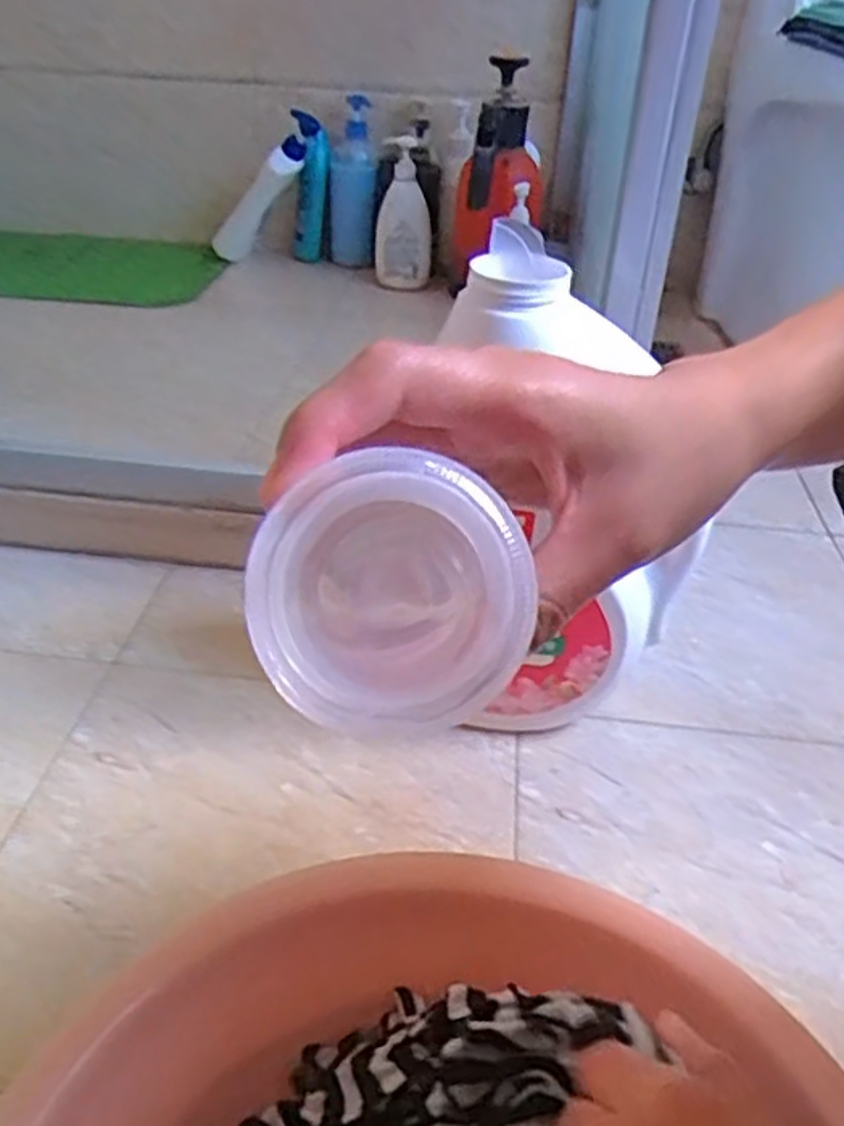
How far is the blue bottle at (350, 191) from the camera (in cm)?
151.9
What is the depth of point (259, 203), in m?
1.49
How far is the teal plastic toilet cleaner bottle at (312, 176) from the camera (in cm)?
150.6
